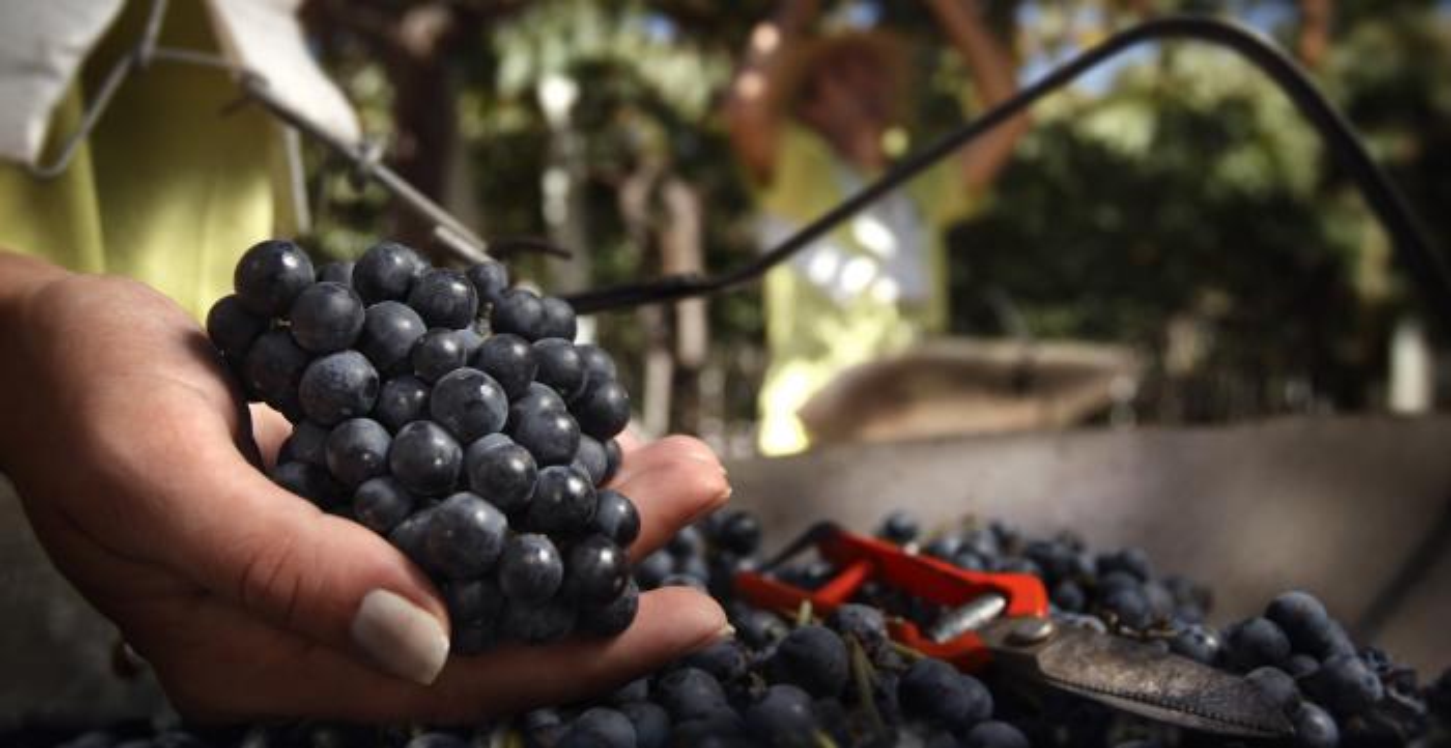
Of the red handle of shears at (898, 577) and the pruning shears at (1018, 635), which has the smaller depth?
the pruning shears
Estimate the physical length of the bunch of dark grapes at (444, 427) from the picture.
It measures roughly 122 mm.
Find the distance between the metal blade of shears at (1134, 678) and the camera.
It's roughly 394 mm from the lens.
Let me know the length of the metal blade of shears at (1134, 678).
Probably 78 mm.
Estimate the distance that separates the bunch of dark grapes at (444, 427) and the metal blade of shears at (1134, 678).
The distance is about 176 mm.
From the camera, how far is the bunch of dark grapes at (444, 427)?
Somewhere near 374 mm.
